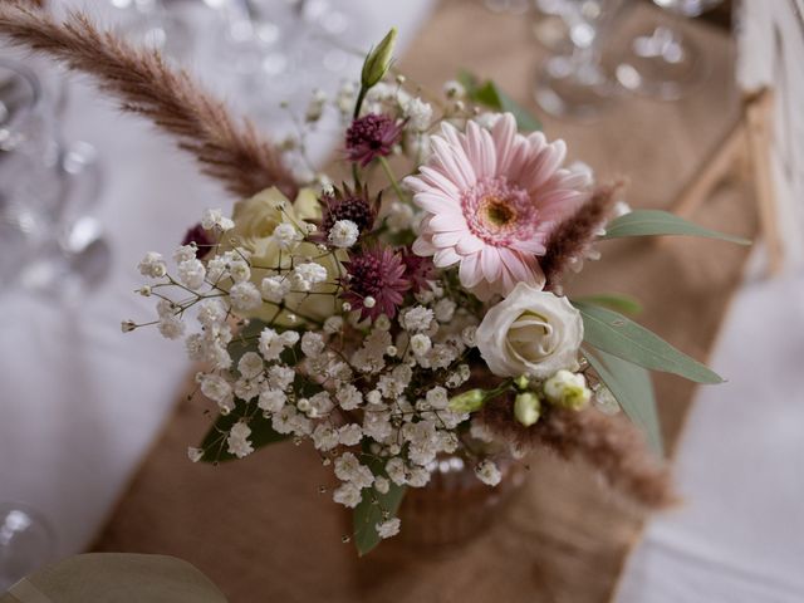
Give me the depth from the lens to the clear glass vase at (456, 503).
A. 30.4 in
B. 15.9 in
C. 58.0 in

A

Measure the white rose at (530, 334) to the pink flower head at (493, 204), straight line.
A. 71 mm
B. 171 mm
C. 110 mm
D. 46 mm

A

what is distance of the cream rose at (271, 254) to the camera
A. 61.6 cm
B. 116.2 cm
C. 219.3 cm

A

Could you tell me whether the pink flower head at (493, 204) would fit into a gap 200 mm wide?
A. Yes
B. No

A

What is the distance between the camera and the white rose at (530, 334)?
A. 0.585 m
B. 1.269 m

A

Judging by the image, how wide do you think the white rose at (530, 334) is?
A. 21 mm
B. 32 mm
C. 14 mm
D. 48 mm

D

